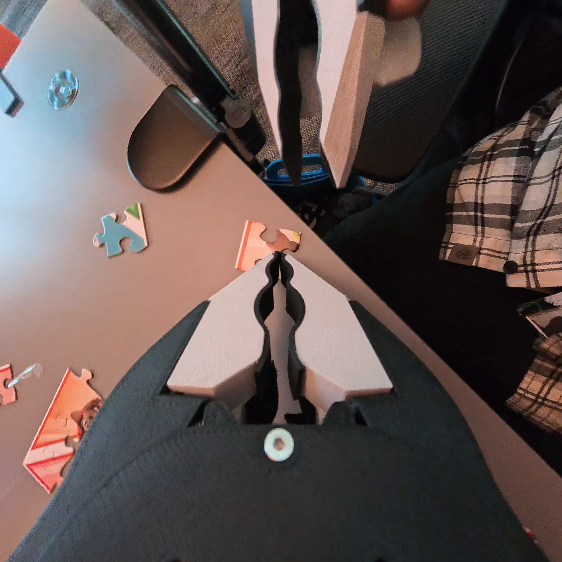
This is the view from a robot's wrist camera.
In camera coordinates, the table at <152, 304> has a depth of 7.0 in.
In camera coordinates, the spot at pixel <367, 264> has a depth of 11.1 in.
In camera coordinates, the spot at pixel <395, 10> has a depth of 4.0 in.
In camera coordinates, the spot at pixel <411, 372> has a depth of 2.7 in.
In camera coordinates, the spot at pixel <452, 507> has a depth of 1.6 in.
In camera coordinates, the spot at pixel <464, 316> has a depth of 9.3 in.
